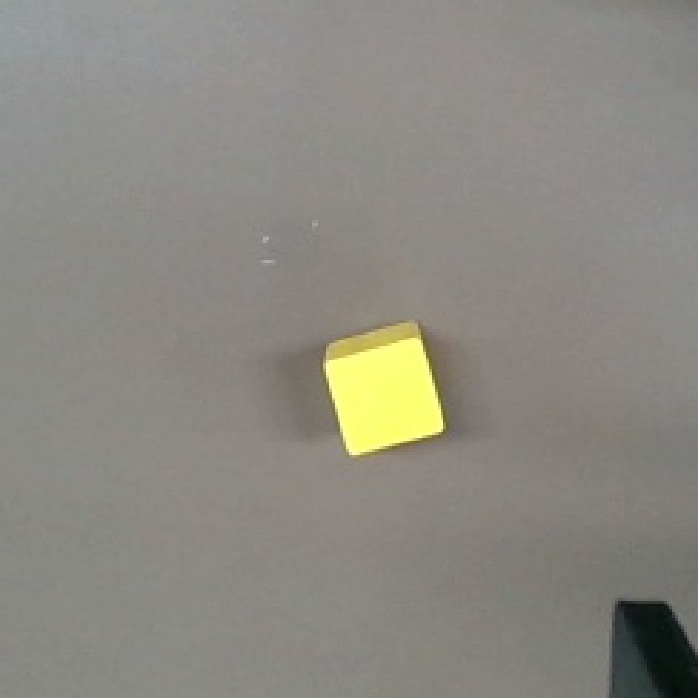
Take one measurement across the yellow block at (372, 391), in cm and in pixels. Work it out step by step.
Physical size ≈ 4.9 cm
Endpoints: (332, 402), (429, 376)
Apparent size = √((429 − 332)² + (402 − 376)²) = 100 px
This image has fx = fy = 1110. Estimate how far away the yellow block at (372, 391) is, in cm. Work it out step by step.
Depth = focal length × physical size ÷ apparent size = 1110 × 4.9 ÷ 100 = 54.4 cm
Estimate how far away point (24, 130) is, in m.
0.577
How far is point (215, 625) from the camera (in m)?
0.603
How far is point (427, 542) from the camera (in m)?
0.599
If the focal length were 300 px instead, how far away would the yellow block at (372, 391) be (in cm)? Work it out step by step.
Depth = focal length × physical size ÷ apparent size = 300 × 4.9 ÷ 100 = 14.7 cm
